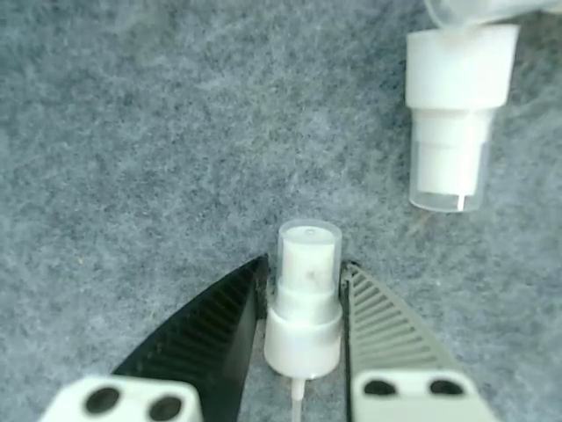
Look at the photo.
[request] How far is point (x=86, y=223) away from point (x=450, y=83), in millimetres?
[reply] I get 110 millimetres.
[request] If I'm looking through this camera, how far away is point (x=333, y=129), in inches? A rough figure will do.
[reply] Roughly 4 inches.
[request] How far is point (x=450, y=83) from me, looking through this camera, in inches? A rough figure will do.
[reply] 3 inches from the camera.
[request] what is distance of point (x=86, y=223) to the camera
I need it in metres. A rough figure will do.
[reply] 0.13 metres.
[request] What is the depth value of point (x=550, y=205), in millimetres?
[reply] 112 millimetres, roughly.
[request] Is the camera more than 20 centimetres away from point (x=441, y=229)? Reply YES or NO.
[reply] NO
